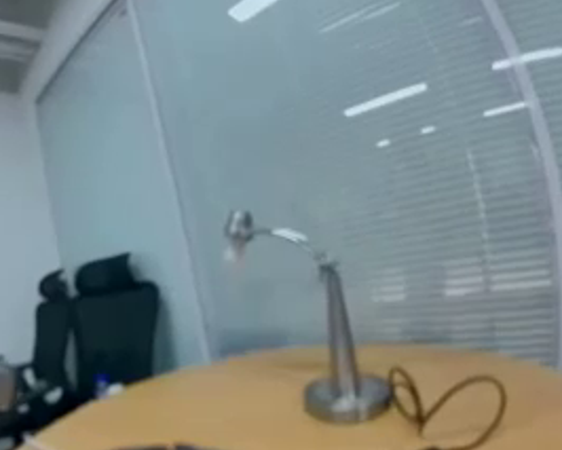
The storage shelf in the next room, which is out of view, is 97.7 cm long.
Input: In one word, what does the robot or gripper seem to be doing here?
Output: Unclear
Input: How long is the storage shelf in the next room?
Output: 97.7 cm
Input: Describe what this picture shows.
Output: A silver desk lamp with a brown cord stands on a round-edged wooden table in an office, with black chairs and a glass wall with blinds behind it.
Input: Is point (298, 328) out past 0.6 m from the camera? (yes/no)
Output: yes
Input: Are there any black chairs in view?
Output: Yes, on the left.
Input: Need to know the nearer one: the lamp at (336, 351) or point (172, 246).
Output: the lamp at (336, 351)
Input: what's the real distance the lamp at (336, 351) to point (368, 210)
Give it in m.
Output: 0.468 m
